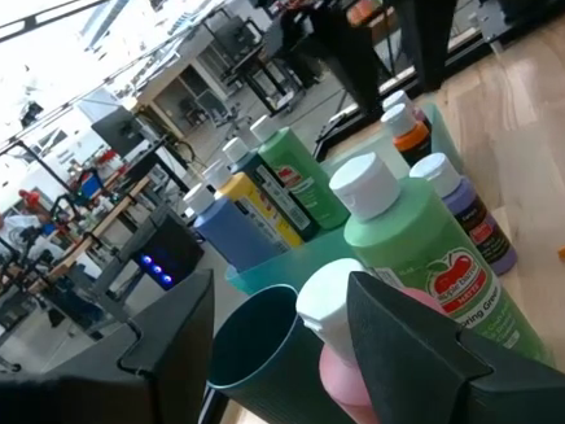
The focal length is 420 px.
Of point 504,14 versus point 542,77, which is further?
point 504,14

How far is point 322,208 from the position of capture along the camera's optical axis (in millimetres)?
532

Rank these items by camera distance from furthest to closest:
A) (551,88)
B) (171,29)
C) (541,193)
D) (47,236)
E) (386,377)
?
(171,29) > (47,236) > (551,88) > (541,193) > (386,377)

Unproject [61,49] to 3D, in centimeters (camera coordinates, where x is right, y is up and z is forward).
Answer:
(-220.2, 161.3, 403.4)

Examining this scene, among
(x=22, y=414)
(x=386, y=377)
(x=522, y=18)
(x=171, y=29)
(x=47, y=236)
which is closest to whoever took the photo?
(x=22, y=414)

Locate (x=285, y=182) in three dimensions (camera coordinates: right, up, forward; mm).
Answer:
(2, 36, 519)

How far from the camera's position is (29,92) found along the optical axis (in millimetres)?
3886

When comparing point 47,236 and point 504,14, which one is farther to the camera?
point 47,236

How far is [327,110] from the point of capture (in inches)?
158.23

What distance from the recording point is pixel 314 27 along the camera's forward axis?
0.995ft

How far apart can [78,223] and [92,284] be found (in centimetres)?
53.3

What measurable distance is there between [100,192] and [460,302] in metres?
3.278

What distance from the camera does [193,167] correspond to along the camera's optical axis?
14.975ft

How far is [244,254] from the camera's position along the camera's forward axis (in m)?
0.448

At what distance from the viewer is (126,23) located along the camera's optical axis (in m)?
4.488

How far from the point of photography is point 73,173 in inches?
146.61

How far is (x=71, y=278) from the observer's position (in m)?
2.763

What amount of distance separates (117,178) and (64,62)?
1.766 meters

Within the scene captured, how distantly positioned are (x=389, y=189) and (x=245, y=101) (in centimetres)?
504.3

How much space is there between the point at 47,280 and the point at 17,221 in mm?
602

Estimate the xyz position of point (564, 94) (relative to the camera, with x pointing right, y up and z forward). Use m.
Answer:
(0.282, 0.118, 0.444)

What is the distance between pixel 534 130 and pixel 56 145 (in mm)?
4127

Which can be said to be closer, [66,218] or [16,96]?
[66,218]
